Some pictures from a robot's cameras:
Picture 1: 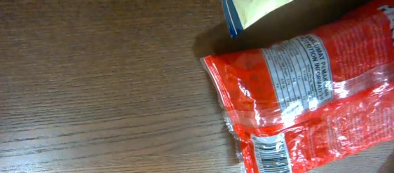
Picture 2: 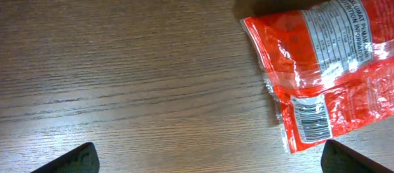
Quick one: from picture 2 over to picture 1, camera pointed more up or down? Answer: up
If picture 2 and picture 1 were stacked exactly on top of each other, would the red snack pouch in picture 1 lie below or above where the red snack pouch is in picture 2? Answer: below
